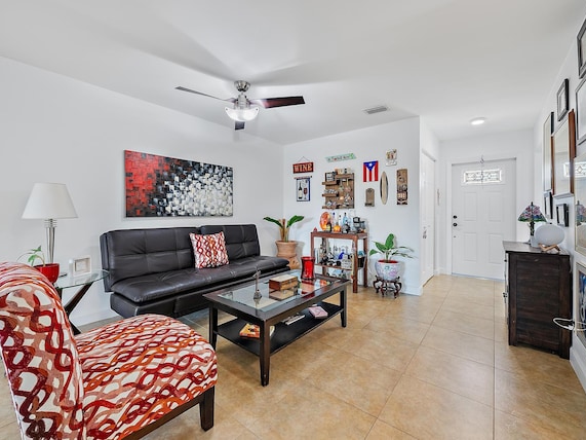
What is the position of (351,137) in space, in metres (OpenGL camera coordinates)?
(0.90, 1.29, -4.28)

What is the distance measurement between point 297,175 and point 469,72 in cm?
292

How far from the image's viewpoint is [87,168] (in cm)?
273

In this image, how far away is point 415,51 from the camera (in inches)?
85.7

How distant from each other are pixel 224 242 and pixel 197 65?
2021mm

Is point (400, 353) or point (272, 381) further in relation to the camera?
point (400, 353)

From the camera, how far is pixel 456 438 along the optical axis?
137 centimetres

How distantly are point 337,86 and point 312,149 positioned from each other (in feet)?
6.50

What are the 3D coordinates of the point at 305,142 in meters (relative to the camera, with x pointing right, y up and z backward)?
(0.21, 1.37, -4.83)

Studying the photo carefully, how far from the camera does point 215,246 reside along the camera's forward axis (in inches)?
131

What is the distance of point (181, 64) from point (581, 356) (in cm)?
364

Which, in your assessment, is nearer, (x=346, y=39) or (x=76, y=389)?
(x=76, y=389)

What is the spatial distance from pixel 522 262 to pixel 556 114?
1460 mm

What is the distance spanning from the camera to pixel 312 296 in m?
2.19

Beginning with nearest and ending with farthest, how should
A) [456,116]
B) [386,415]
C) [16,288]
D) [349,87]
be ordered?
[16,288] < [386,415] < [349,87] < [456,116]

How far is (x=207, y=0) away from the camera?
1622mm

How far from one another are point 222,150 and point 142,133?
3.66 feet

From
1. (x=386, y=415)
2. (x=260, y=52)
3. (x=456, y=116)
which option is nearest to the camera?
(x=386, y=415)

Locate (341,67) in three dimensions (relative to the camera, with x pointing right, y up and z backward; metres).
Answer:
(0.42, 1.33, -2.39)

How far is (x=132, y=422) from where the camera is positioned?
3.64 feet

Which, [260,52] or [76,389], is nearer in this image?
[76,389]

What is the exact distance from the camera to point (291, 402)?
5.32 ft

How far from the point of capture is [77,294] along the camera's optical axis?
7.01 ft
